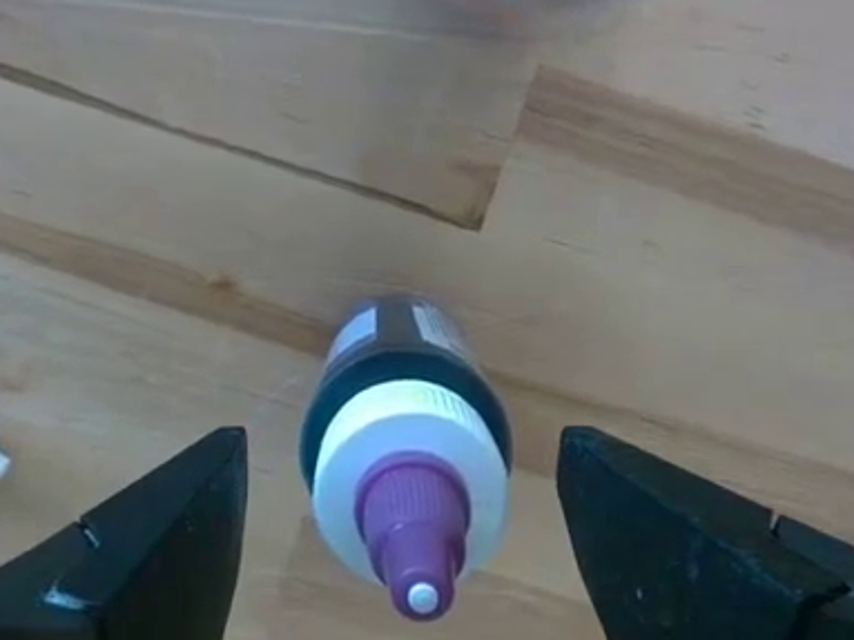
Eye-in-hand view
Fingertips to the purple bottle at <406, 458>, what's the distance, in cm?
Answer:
About 1.6 centimetres.
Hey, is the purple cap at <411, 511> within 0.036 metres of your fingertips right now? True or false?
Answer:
True.
